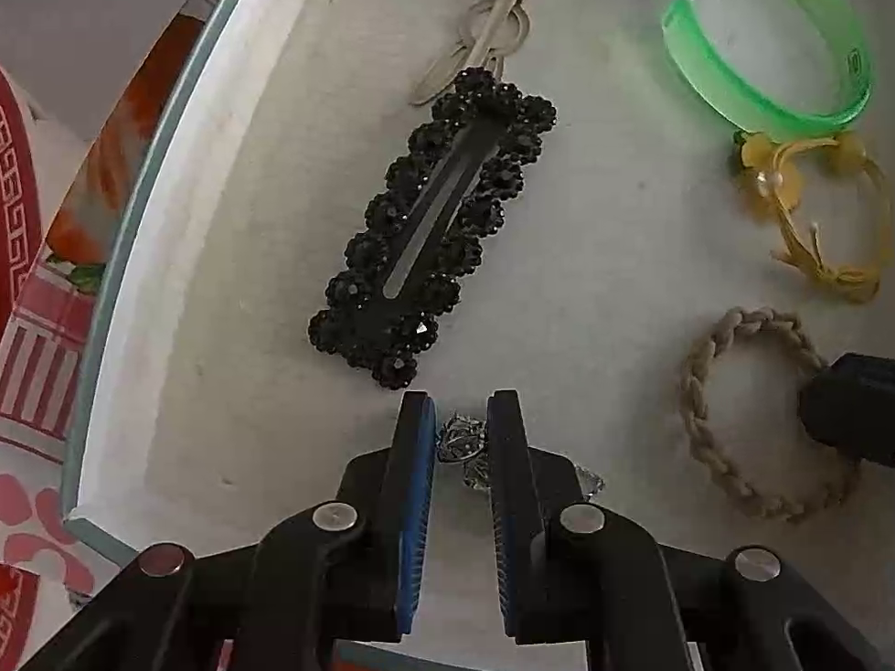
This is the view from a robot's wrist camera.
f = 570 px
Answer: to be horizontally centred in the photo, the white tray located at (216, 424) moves right.
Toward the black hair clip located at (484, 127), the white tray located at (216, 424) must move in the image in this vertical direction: up.
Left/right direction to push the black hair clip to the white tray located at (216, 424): left.
